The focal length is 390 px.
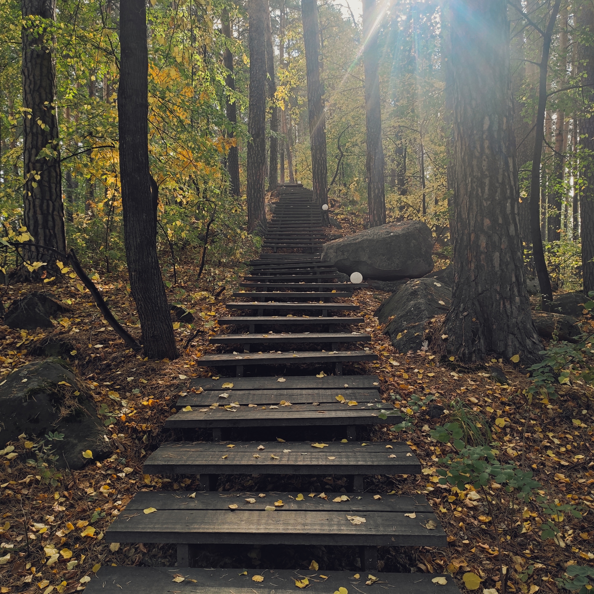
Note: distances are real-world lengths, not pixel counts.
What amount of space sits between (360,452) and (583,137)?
26.7 feet

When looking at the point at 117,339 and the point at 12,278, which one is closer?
the point at 117,339

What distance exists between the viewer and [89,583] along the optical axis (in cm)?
211

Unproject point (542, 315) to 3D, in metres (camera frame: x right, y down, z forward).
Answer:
(3.04, 0.23, 4.78)

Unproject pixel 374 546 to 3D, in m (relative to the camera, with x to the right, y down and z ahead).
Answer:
(0.45, 1.45, 2.24)

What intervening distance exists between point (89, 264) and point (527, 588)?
7.13m

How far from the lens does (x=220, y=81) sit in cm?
681

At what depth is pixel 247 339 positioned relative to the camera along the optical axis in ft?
14.4

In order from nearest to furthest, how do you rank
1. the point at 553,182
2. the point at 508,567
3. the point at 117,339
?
the point at 508,567 → the point at 117,339 → the point at 553,182

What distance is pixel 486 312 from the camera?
4.19 m

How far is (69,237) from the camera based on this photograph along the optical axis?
6.71 metres

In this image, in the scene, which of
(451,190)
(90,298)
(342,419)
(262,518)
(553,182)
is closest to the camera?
(262,518)

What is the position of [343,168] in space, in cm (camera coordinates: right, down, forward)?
(235, -653, 1962)

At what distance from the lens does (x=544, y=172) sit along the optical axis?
23.0ft

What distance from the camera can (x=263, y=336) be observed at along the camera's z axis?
4480mm

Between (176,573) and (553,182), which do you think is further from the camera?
(553,182)

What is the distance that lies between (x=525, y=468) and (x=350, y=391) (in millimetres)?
1488

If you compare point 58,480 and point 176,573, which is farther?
point 58,480

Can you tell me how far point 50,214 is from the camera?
5.96 metres

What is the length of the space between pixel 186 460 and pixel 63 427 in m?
1.11

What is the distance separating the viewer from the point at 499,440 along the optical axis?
326 cm

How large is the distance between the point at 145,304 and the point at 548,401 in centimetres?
409

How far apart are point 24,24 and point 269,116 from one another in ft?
40.6
